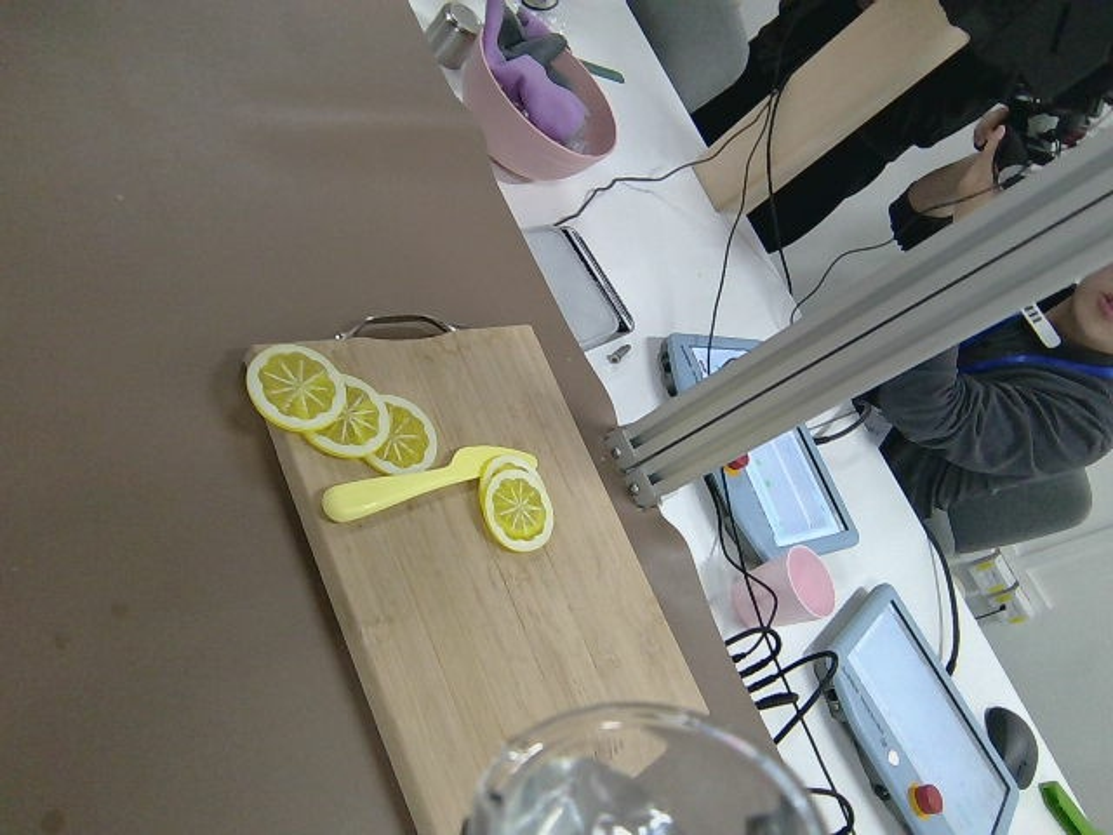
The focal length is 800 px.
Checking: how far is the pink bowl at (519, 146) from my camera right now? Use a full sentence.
The camera is separated from the pink bowl at (519, 146) by 86.3 centimeters.
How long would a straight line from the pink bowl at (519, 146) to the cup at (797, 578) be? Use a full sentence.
The direct distance between the pink bowl at (519, 146) and the cup at (797, 578) works out to 53.4 centimeters.
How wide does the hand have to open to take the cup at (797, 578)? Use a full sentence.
A grasp on the cup at (797, 578) requires a jaw opening of about 6.4 centimeters.
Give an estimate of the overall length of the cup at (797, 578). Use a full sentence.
The true length of the cup at (797, 578), not its pixel size, is 10.1 centimeters.
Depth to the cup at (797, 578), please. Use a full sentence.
From where the picture was taken, the cup at (797, 578) is about 80.3 centimeters away.
